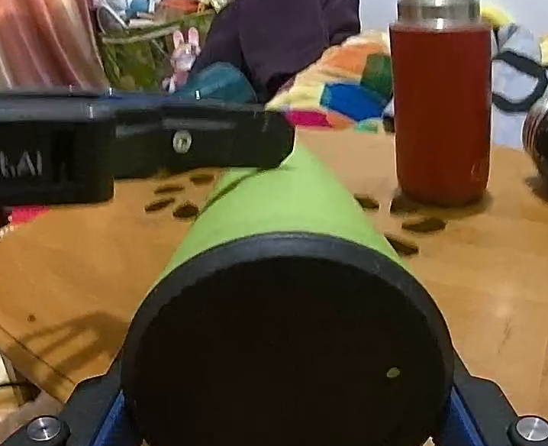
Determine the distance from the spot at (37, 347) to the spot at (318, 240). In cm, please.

They're about 18.7 cm apart.

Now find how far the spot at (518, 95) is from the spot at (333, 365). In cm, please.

About 55.5 cm.

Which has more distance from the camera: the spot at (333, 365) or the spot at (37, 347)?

Farther: the spot at (37, 347)

